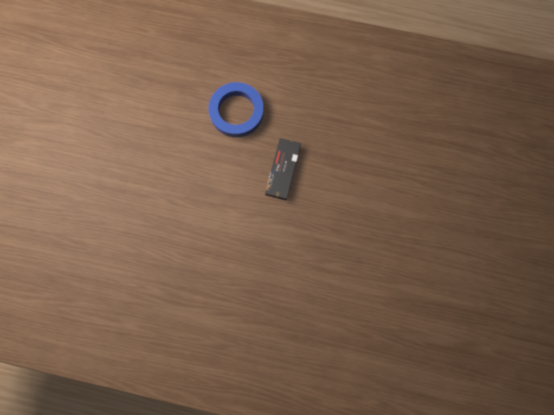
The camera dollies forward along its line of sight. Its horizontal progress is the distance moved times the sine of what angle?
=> 12 deg
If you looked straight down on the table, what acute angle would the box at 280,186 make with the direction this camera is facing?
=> 15 deg
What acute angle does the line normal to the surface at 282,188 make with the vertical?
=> 0 deg
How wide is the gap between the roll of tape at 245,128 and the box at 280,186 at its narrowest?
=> 2.1 inches
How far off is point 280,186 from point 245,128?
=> 5.6 inches
